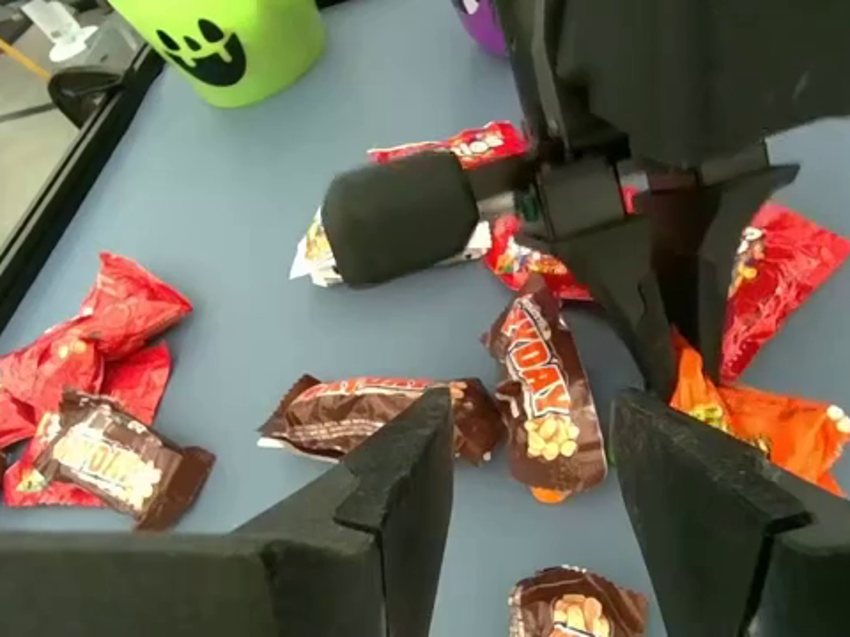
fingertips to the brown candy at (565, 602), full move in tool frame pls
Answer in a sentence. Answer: It's 1.5 centimetres right, 7.8 centimetres down and 3.2 centimetres forward in the gripper's frame.
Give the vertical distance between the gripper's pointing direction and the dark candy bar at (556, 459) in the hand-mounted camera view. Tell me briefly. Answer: Looks like 5.1 centimetres down.
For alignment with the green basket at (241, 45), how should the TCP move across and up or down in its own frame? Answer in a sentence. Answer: Go 17.4 centimetres left and 10.2 centimetres up.
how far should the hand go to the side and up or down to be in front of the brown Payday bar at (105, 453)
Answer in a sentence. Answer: I'd say 17.5 centimetres left and 8.3 centimetres down.
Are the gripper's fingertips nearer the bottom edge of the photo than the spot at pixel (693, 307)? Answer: Yes.
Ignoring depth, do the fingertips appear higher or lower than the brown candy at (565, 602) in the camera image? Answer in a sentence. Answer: In the camera image, the fingertips appear higher than the brown candy at (565, 602).
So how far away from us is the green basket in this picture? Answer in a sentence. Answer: The green basket sits about 38.8 centimetres away.
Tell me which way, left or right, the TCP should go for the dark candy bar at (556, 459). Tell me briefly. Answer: right
